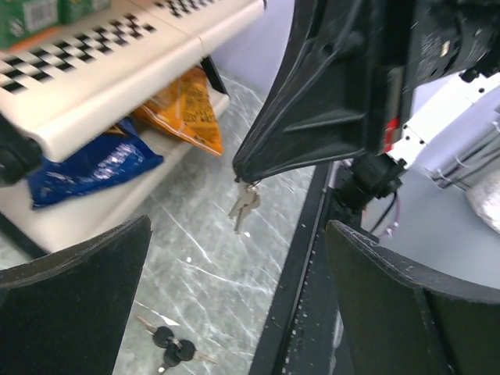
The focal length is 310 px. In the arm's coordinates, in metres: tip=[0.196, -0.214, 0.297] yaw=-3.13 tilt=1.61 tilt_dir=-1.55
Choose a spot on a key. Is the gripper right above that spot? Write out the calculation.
Key: pixel (186, 353)
Going straight down, the gripper lands at: (168, 357)
Error right in the picture ≈ 0.019 m
Error up in the picture ≈ 0.006 m
Picture right, in the arm's axes = (cos(yaw), sin(yaw)) = (cos(-3.13), sin(-3.13)) = (-1.000, -0.012)
Picture up, in the arm's axes = (-sin(yaw), cos(yaw)) = (0.012, -1.000)
Move = error right · picture right + error up · picture up = 0.019 · (-1.000, -0.012) + 0.006 · (0.012, -1.000) = (-0.019, -0.006) m
Target = tip + move = (0.196, -0.214) + (-0.019, -0.006) = (0.177, -0.220) m
Distance to move = √((-0.019)² + (-0.006)²) = 0.01992 m
Lined up (within 0.02 m)? 0.01992 < 0.02, so yes
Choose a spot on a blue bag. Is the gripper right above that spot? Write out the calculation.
Blue bag: pixel (113, 159)
Going straight down, the gripper lands at: (168, 357)
Error right in the picture ≈ -0.123 m
Error up in the picture ≈ 0.220 m
Picture right, in the arm's axes = (cos(yaw), sin(yaw)) = (cos(-3.13), sin(-3.13)) = (-1.000, -0.012)
Picture up, in the arm's axes = (-sin(yaw), cos(yaw)) = (0.012, -1.000)
Move = error right · picture right + error up · picture up = -0.123 · (-1.000, -0.012) + 0.220 · (0.012, -1.000) = (0.126, -0.219) m
Target = tip + move = (0.196, -0.214) + (0.126, -0.219) = (0.322, -0.433) m
Distance to move = √(0.126² + (-0.219)²) = 0.253 m
Lined up (within 0.02 m)? 0.253 ≥ 0.02, so no
